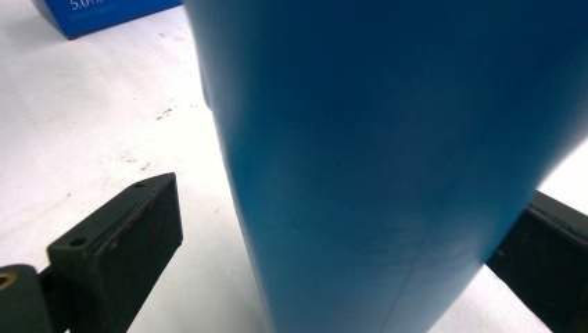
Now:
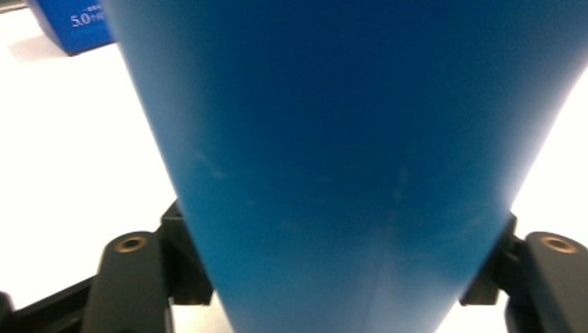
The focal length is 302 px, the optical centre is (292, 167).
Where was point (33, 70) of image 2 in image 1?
[33, 54]
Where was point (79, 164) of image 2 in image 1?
[90, 154]
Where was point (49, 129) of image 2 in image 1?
[56, 118]
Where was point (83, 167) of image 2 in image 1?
[94, 157]
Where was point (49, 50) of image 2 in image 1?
[46, 33]
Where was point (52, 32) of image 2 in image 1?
[50, 15]
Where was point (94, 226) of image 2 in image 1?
hidden
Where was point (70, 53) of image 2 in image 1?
[69, 37]
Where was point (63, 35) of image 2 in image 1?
[61, 18]
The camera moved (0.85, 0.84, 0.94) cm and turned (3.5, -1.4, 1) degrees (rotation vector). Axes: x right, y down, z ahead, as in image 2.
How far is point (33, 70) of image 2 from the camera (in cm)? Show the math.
Same point in image 1: (33, 54)
Lens distortion: small
Corrected for the turn = (33, 54) rotated by (-3.5, 1.4, -1) degrees = (49, 81)
Parallax in x = 49 - 33 = 16 px
Pixels from centre = 49 - 292 = -243 px
Depth = (focal length * move right - pixels from centre * move ahead) / parallax = (302 * 0.85 - (-243) * 0.94) / 16 = (256.7 - (-228.42)) / 16 = 485.12 / 16 = 30.3 cm
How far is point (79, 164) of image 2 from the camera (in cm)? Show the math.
Same point in image 1: (90, 154)
Lens distortion: small
Corrected for the turn = (90, 154) rotated by (-3.5, 1.4, -1) degrees = (101, 176)
Parallax in x = 101 - 79 = 22 px
Pixels from centre = 101 - 292 = -191 px
Depth = (focal length * move right - pixels from centre * move ahead) / parallax = (302 * 0.85 - (-191) * 0.94) / 22 = (256.7 - (-179.54)) / 22 = 436.24 / 22 = 19.8 cm
